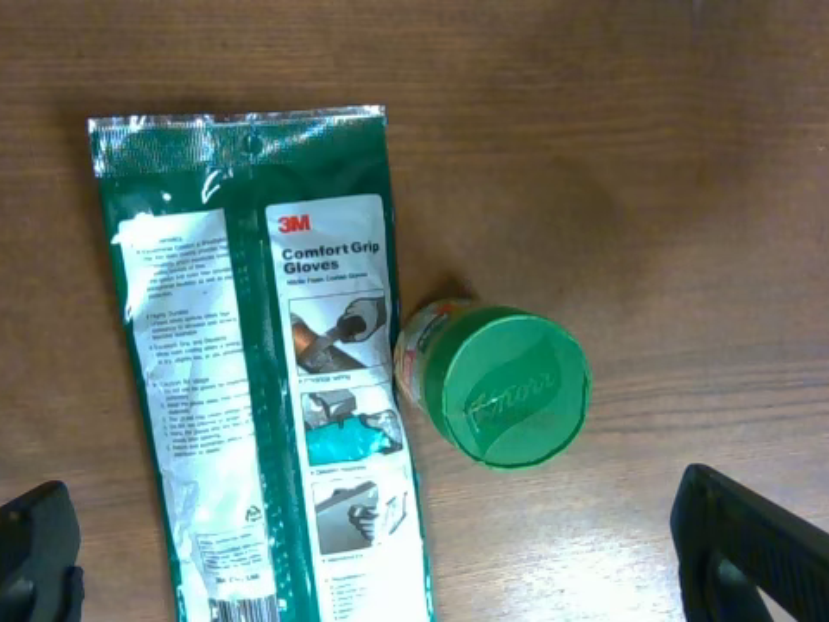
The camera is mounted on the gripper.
<question>If you packed items into a bag while scanning the picture left to right, would the packet at (x=247, y=196) go in after the green-lidded jar?
a. yes
b. no</question>
<answer>b. no</answer>
<question>Cutting a strip off one side of this photo to lose the green-lidded jar but keep the packet at (x=247, y=196), which side should I cut, left or right?
a. left
b. right</question>
<answer>b. right</answer>
